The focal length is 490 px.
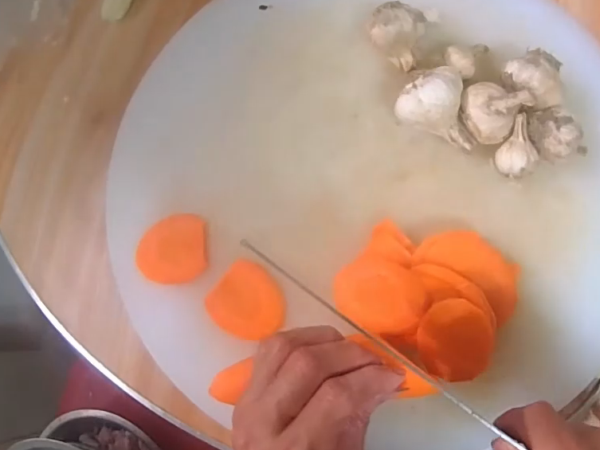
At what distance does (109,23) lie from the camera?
462 millimetres

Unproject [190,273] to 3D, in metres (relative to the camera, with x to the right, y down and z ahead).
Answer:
(-0.078, 0.032, 0.345)

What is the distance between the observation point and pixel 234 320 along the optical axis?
13.10 inches

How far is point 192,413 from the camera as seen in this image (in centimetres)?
34.8

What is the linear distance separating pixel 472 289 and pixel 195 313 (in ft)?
0.625

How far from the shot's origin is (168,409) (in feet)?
1.181

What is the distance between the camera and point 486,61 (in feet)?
1.114

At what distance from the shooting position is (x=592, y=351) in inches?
11.13

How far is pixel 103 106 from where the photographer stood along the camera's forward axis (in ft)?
1.417

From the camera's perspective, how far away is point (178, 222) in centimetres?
35.8

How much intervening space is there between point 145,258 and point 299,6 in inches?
9.30

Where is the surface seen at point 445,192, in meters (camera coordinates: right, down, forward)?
(0.099, -0.023, 0.328)

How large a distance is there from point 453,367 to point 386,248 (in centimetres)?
8.8

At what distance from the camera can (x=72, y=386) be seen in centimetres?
67.3

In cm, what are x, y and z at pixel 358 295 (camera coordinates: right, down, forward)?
(3.7, 4.5, 30.8)
